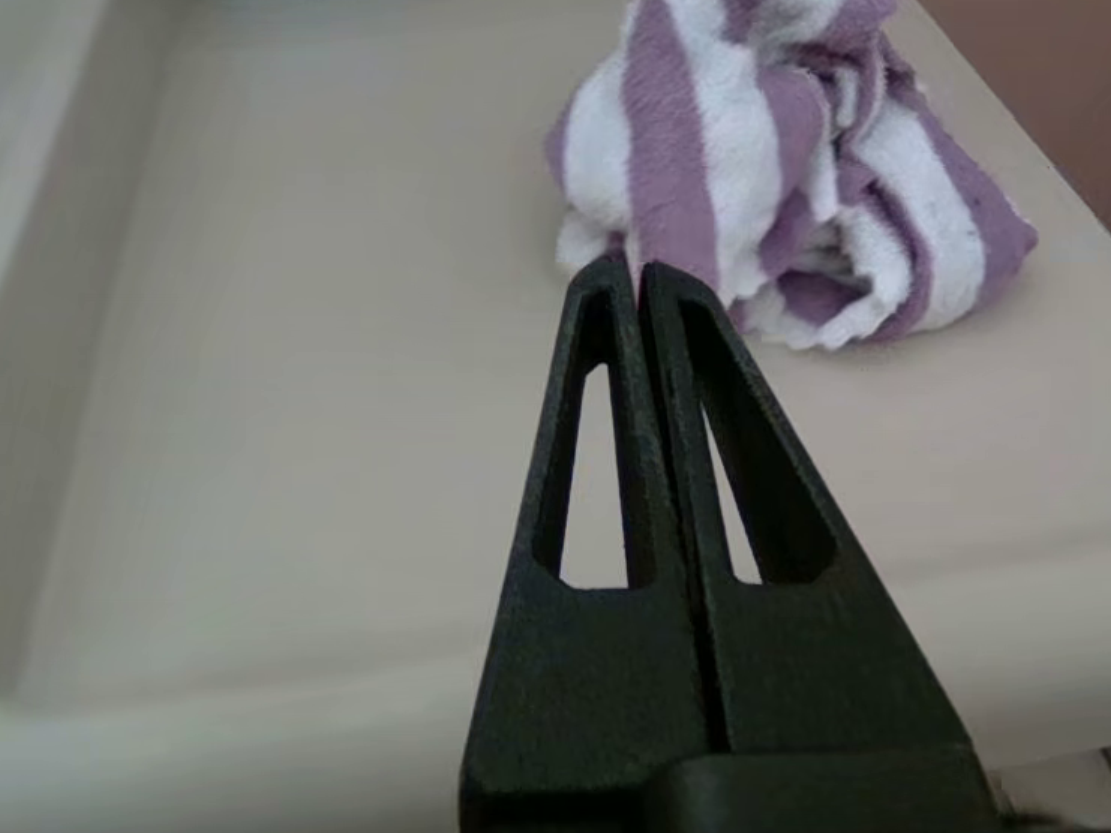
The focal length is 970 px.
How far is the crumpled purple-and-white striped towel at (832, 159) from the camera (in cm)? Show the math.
True size ≈ 14.9 cm
Edges: (588, 75), (1035, 229)
Size in pixels = √((1035 − 588)² + (229 − 75)²) = 473 px
Depth = focal length × true size ÷ size in pixels = 970 × 14.9 ÷ 473 = 30.6 cm
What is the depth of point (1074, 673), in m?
0.25
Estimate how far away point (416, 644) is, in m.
0.25
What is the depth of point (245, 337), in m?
0.32
